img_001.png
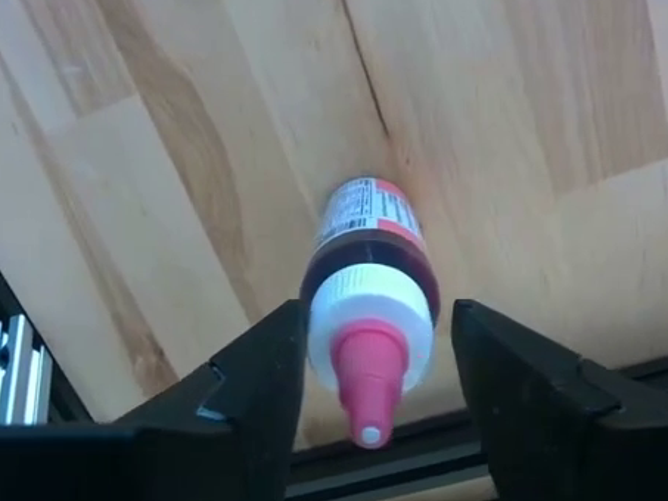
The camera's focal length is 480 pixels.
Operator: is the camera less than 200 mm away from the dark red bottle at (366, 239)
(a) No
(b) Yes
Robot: b
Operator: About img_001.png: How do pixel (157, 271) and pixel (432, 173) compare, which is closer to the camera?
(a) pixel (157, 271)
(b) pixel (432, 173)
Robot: b
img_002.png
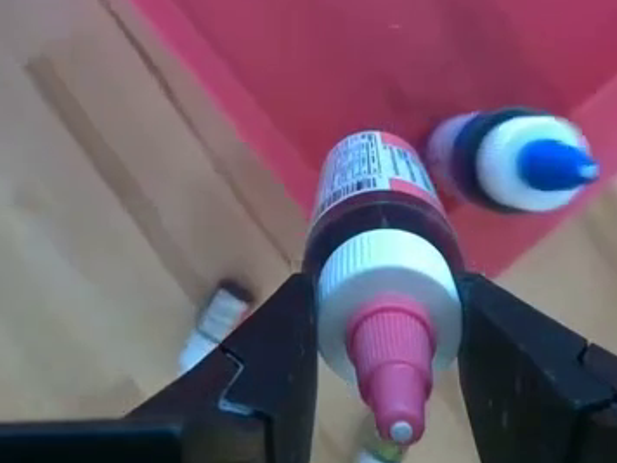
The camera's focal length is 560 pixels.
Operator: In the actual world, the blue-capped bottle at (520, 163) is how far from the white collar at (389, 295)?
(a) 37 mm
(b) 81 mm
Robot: b
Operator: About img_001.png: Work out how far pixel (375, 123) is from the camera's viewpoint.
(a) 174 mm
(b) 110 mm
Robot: a
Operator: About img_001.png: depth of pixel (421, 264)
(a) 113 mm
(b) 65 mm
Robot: a
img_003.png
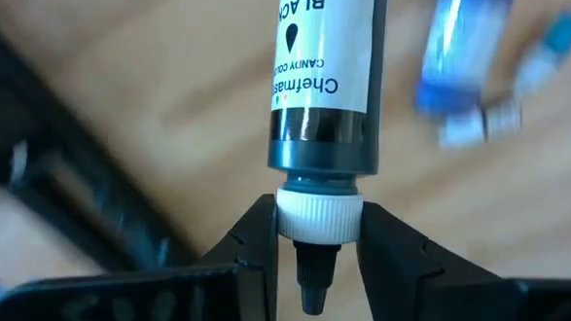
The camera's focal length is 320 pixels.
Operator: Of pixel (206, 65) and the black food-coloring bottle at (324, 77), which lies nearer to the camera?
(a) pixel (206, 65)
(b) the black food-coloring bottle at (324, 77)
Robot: b
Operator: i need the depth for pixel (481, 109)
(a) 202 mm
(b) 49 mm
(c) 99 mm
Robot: a
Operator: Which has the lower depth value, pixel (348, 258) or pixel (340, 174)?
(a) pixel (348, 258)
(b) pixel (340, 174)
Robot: b
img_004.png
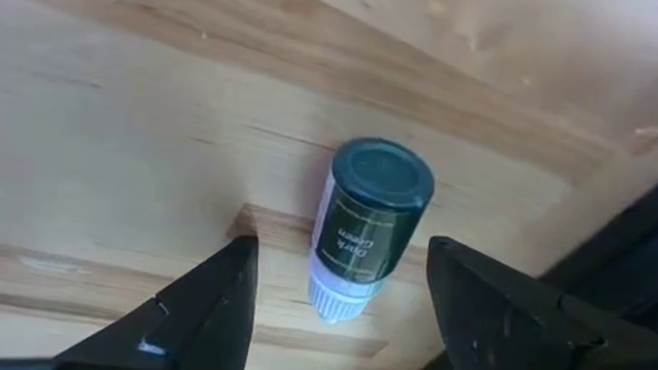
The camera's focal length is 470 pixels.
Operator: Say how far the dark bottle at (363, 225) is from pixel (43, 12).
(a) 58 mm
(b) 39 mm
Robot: a
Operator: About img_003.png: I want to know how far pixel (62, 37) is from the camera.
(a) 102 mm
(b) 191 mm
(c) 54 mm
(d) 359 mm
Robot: b
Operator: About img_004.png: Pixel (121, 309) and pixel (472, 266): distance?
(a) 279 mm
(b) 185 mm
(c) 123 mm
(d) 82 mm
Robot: d
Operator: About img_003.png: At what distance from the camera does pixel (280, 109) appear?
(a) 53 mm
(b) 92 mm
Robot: b
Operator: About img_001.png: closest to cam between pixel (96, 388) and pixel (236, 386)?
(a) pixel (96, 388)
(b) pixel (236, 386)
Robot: b
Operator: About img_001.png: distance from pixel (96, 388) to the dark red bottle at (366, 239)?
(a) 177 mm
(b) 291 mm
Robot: a
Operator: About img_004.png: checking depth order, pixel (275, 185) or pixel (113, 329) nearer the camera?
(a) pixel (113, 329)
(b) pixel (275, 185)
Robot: a
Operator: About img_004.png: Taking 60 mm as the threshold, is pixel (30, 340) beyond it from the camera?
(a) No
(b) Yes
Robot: b
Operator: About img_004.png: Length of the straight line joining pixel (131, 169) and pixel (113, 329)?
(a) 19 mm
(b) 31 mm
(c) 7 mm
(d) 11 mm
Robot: b
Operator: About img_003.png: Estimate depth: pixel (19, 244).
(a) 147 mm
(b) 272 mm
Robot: b
